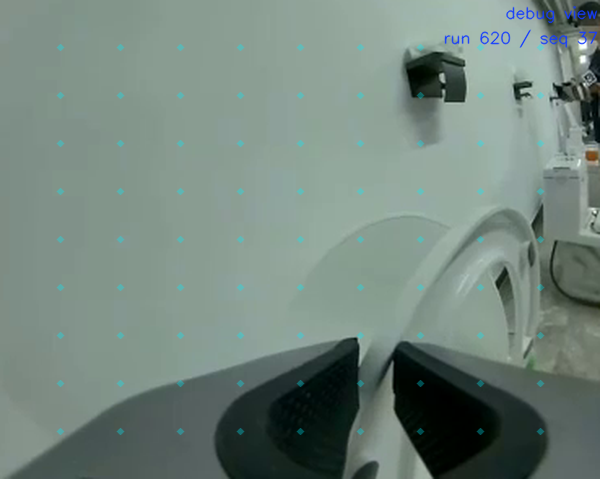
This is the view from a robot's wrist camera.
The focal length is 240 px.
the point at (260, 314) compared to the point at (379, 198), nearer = the point at (260, 314)
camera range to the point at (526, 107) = 104.3 cm
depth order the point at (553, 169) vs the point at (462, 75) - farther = the point at (553, 169)
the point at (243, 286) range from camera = 44.3 cm
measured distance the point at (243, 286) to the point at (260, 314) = 6.4 cm
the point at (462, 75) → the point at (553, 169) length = 58.1 cm
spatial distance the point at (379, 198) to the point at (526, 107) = 158.1 cm
